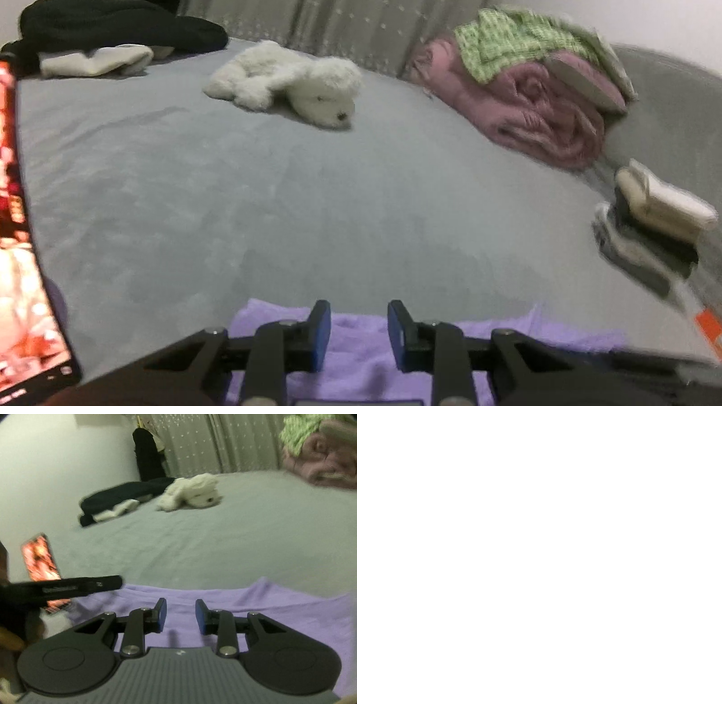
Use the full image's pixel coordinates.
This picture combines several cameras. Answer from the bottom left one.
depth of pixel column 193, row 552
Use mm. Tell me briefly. Depth: 327 mm.
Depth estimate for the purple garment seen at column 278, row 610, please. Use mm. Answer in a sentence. Its depth is about 165 mm.
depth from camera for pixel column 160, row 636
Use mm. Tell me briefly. Roughly 178 mm from the viewpoint.
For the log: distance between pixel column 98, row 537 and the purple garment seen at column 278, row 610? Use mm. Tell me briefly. Estimated: 625 mm.
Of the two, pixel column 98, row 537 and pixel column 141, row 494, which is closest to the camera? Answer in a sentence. Pixel column 98, row 537 is closer.
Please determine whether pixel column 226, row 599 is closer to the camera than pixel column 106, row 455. Yes.
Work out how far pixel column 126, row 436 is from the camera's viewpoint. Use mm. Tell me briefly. Looks like 1937 mm.
